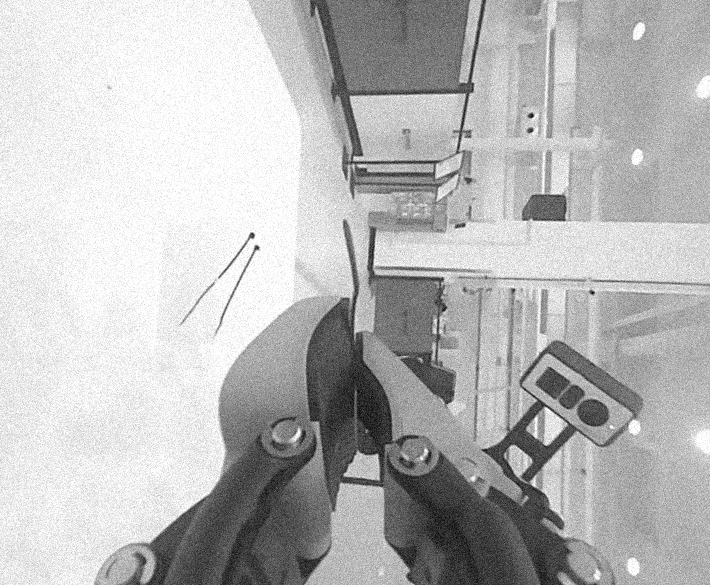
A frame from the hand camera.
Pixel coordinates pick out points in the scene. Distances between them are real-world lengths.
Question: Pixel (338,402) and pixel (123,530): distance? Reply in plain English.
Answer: It's about 28.2 centimeters.

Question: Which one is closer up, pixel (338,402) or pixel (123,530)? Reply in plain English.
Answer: Pixel (338,402) is in front.

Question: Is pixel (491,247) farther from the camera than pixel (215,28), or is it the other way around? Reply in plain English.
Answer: Pixel (491,247) is the farther one.

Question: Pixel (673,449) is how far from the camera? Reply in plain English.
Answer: 372.4 centimeters or so.

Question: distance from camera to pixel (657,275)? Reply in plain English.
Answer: I'd estimate 342.5 centimeters.

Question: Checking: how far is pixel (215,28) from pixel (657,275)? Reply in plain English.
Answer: About 381.1 centimeters, straight-line.

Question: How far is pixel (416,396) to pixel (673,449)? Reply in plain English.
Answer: Around 465.9 centimeters.

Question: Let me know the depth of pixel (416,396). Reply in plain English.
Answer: Close to 10.7 centimeters.

